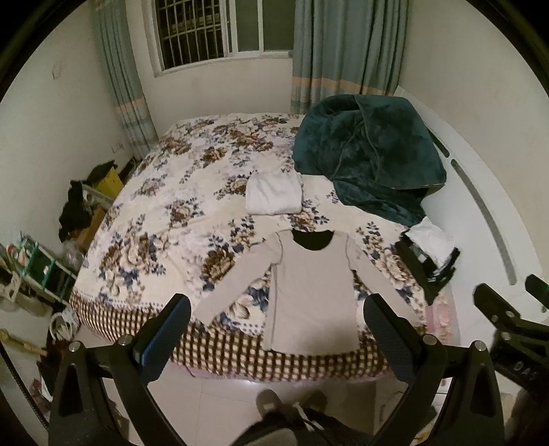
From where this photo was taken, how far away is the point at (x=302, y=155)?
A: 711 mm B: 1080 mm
B
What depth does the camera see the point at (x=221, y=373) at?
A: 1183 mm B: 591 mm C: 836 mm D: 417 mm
B
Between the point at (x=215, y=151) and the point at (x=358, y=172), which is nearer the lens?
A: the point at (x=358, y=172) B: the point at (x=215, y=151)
A
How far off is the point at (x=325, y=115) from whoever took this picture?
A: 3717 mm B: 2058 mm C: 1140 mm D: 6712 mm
C
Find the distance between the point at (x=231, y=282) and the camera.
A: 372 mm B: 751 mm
B
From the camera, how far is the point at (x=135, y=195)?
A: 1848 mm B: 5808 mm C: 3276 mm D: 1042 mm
D
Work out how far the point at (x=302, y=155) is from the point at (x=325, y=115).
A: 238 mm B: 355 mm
B
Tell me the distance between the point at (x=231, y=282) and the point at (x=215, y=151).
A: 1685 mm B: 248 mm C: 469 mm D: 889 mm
D
